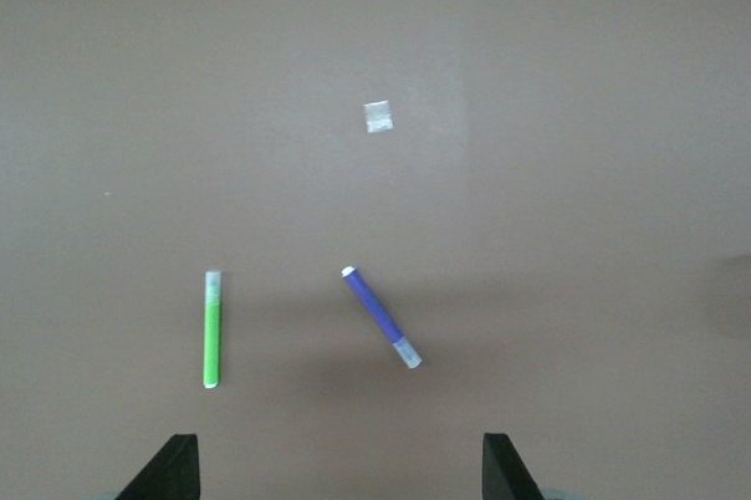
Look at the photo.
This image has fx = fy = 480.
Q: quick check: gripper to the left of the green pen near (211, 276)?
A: nope
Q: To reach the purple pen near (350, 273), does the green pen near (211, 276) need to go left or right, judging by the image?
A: right
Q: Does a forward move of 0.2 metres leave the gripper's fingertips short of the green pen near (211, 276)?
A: yep
